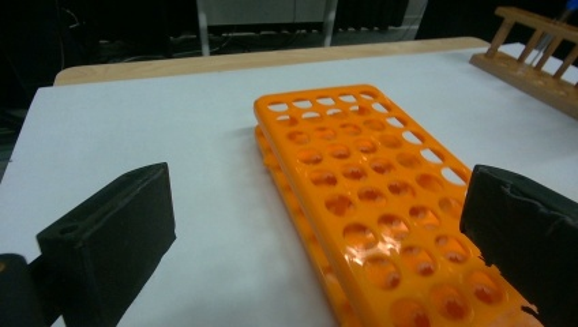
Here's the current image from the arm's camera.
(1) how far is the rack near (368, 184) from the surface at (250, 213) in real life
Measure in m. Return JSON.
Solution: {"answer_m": 0.091}
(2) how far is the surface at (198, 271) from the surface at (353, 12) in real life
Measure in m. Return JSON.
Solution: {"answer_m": 2.520}
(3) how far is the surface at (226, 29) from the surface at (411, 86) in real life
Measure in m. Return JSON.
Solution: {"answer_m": 1.927}
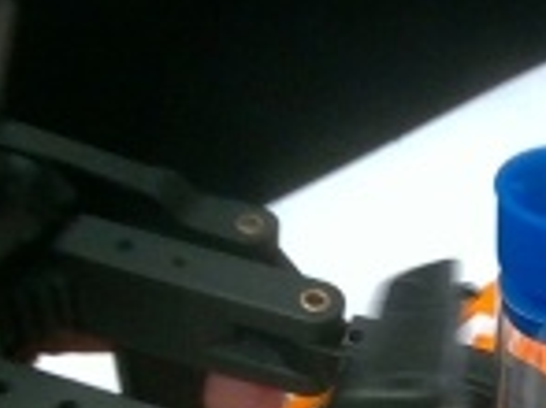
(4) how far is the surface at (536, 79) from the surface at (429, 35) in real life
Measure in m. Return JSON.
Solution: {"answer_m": 0.776}
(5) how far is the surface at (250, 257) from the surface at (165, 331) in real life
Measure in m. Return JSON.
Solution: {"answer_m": 0.020}
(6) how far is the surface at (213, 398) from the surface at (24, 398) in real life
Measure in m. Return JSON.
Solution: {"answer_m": 0.053}
